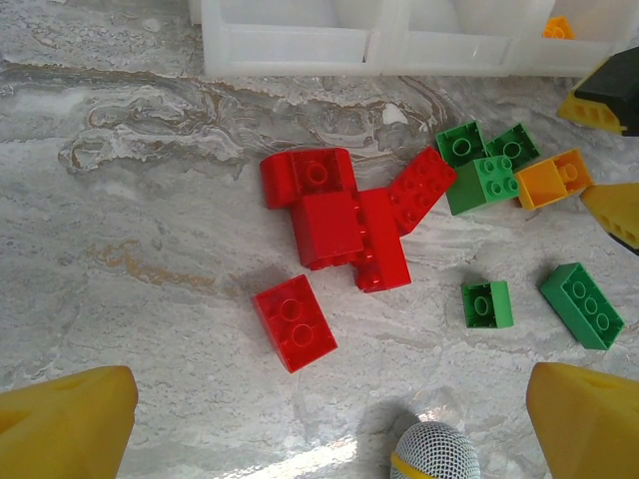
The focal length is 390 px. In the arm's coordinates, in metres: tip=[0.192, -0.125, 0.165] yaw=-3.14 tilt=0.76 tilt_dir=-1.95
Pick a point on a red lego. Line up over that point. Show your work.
Red lego: at (292, 316)
Where the gripper would land: (244, 359)
Gap right in the image: about 0.024 m
Gap up in the image: about 0.025 m
Image right, in the arm's axes = (cos(yaw), sin(yaw)) = (cos(-3.14), sin(-3.14)) = (-1.000, -0.002)
Image up, in the arm's axes = (-sin(yaw), cos(yaw)) = (0.002, -1.000)
Move = gap right * image right + gap up * image up = 0.024 * (-1.000, -0.002) + 0.025 * (0.002, -1.000) = (-0.024, -0.025) m
Target = tip + move = (0.192, -0.125) + (-0.024, -0.025) = (0.168, -0.150) m
Distance to move = sqrt((-0.024)^2 + (-0.025)^2) = 0.035 m
Lined up already (within 0.02 m)? 0.035 >= 0.02, so no
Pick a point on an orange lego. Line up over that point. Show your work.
Orange lego: at (557, 177)
Where the gripper would land: (244, 359)
Gap right in the image: about 0.219 m
Gap up in the image: about 0.129 m
Image right, in the arm's axes = (cos(yaw), sin(yaw)) = (cos(-3.14), sin(-3.14)) = (-1.000, -0.002)
Image up, in the arm's axes = (-sin(yaw), cos(yaw)) = (0.002, -1.000)
Move = gap right * image right + gap up * image up = 0.219 * (-1.000, -0.002) + 0.129 * (0.002, -1.000) = (-0.219, -0.129) m
Target = tip + move = (0.192, -0.125) + (-0.219, -0.129) = (-0.027, -0.254) m
Distance to move = sqrt((-0.219)^2 + (-0.129)^2) = 0.254 m
Lined up already (within 0.02 m)? 0.254 >= 0.02, so no
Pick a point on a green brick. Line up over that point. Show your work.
Green brick: at (571, 291)
Where the gripper would land: (244, 359)
Gap right in the image: about 0.244 m
Gap up in the image: about 0.047 m
Image right, in the arm's axes = (cos(yaw), sin(yaw)) = (cos(-3.14), sin(-3.14)) = (-1.000, -0.002)
Image up, in the arm's axes = (-sin(yaw), cos(yaw)) = (0.002, -1.000)
Move = gap right * image right + gap up * image up = 0.244 * (-1.000, -0.002) + 0.047 * (0.002, -1.000) = (-0.244, -0.047) m
Target = tip + move = (0.192, -0.125) + (-0.244, -0.047) = (-0.052, -0.172) m
Distance to move = sqrt((-0.244)^2 + (-0.047)^2) = 0.248 m
Lined up already (within 0.02 m)? 0.248 >= 0.02, so no
